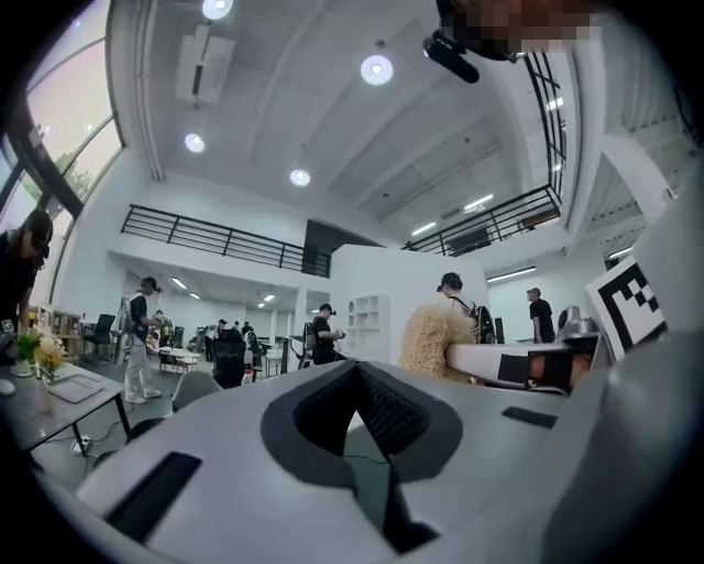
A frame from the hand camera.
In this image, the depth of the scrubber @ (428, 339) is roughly 0.14 meters.
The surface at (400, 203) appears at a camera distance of 6.31 meters.
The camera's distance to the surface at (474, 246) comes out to 3.40 meters.
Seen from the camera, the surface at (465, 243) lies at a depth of 3.74 meters.
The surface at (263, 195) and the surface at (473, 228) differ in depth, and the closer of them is the surface at (473, 228).
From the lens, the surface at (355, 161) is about 4.64 meters away.
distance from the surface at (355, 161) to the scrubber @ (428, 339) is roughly 5.89 meters
